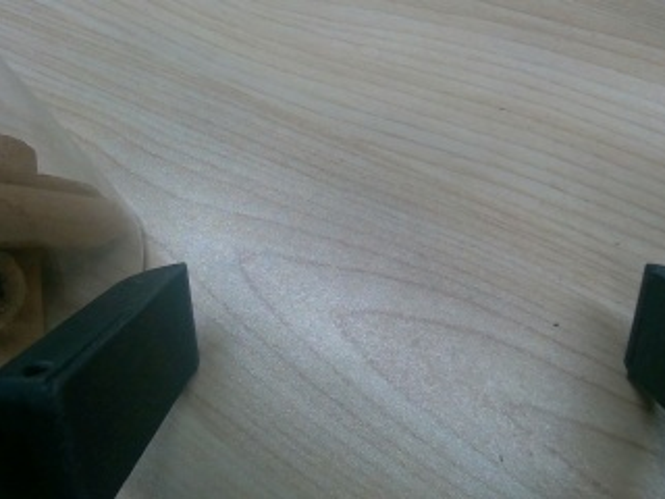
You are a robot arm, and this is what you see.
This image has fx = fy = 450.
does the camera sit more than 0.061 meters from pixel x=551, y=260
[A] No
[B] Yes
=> [B] Yes
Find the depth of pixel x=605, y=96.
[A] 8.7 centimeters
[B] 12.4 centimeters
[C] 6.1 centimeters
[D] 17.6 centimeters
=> [B] 12.4 centimeters
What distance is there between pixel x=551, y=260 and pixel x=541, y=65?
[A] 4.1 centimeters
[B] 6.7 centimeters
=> [B] 6.7 centimeters
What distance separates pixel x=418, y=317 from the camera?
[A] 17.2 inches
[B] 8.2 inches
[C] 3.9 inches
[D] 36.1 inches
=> [C] 3.9 inches
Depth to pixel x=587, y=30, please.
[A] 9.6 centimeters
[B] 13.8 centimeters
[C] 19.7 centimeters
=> [B] 13.8 centimeters
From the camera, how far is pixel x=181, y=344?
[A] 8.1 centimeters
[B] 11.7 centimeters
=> [A] 8.1 centimeters
